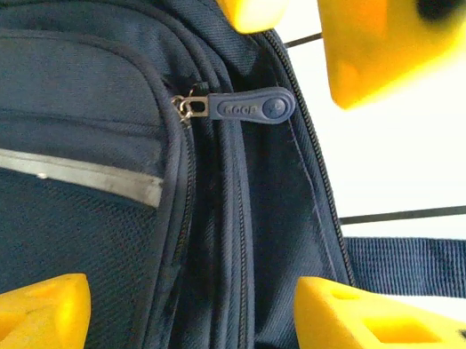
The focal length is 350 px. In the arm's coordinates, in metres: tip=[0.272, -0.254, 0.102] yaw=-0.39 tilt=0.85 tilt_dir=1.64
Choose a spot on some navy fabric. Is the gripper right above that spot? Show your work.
Navy fabric: pixel (402, 266)
Where the gripper would land: (236, 288)
Error right in the image ≈ 0.056 m
Error up in the image ≈ 0.007 m
Image right, in the arm's axes = (cos(yaw), sin(yaw)) = (cos(-0.39), sin(-0.39)) = (0.925, -0.380)
Image up, in the arm's axes = (-sin(yaw), cos(yaw)) = (0.380, 0.925)
Move = error right × image right + error up × image up = 0.056 × (0.925, -0.380) + 0.007 × (0.380, 0.925) = (0.054, -0.015) m
Goal = tip + move = (0.272, -0.254) + (0.054, -0.015) = (0.326, -0.269) m
Distance to move = √(0.054² + (-0.015)²) = 0.056 m
Lined up (within 0.02 m)? 0.056 ≥ 0.02, so no
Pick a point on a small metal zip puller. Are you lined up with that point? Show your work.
Small metal zip puller: pixel (271, 105)
Where the gripper would land: (236, 288)
Error right in the image ≈ 0.019 m
Error up in the image ≈ 0.063 m
Image right, in the arm's axes = (cos(yaw), sin(yaw)) = (cos(-0.39), sin(-0.39)) = (0.925, -0.380)
Image up, in the arm's axes = (-sin(yaw), cos(yaw)) = (0.380, 0.925)
Move = error right × image right + error up × image up = 0.019 × (0.925, -0.380) + 0.063 × (0.380, 0.925) = (0.042, 0.051) m
Goal = tip + move = (0.272, -0.254) + (0.042, 0.051) = (0.314, -0.203) m
Distance to move = √(0.042² + 0.051²) = 0.066 m
Lined up (within 0.02 m)? 0.066 ≥ 0.02, so no
